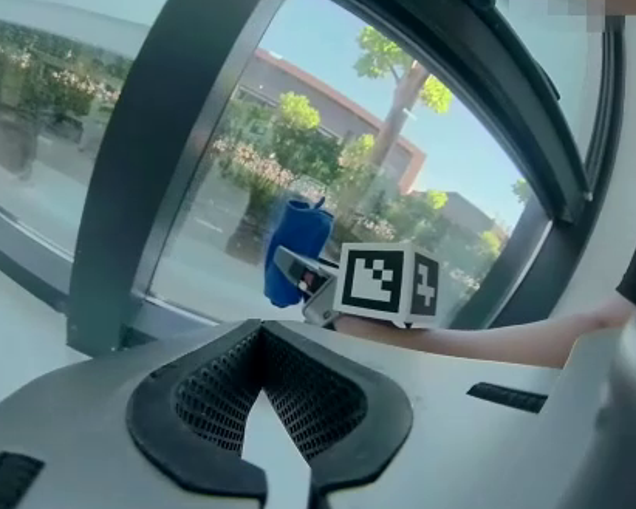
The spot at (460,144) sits 0.42 meters from the camera.
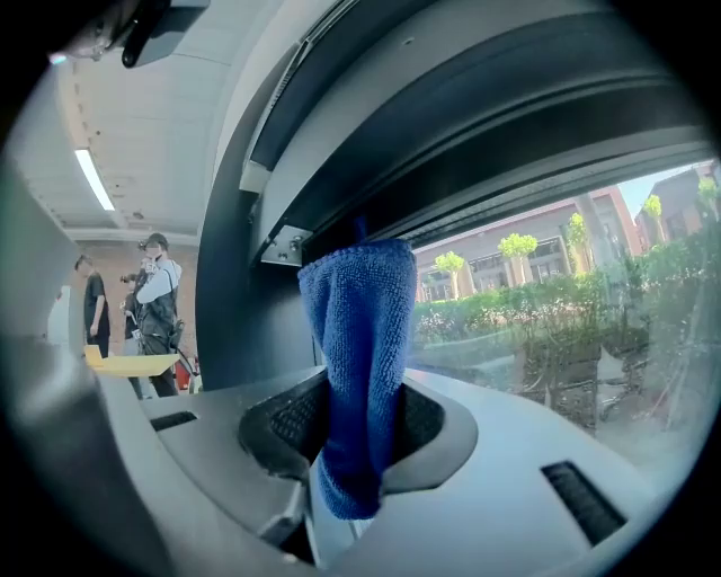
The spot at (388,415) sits 0.07 meters from the camera.
